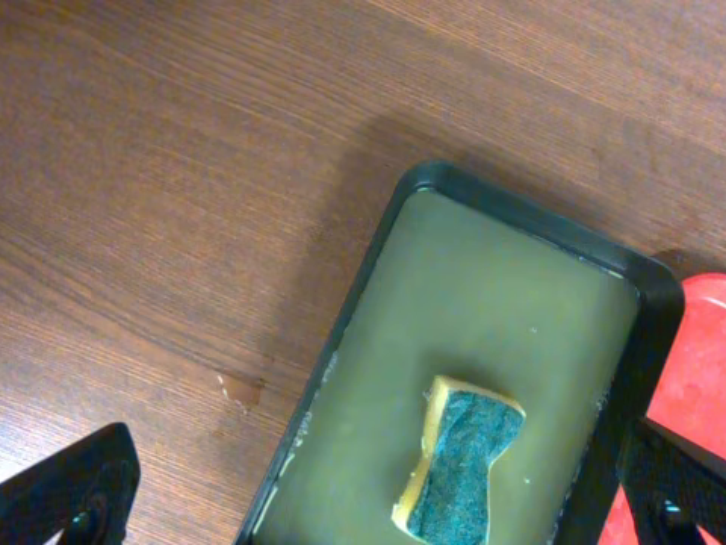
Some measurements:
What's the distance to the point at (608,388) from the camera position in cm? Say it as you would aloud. Thirty-one centimetres.
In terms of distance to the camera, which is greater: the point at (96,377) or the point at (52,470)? The point at (96,377).
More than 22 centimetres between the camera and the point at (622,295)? Yep.
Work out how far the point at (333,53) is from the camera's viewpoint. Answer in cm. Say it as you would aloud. Thirty-four centimetres.
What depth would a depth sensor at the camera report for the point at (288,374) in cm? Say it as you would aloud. Thirty-one centimetres.
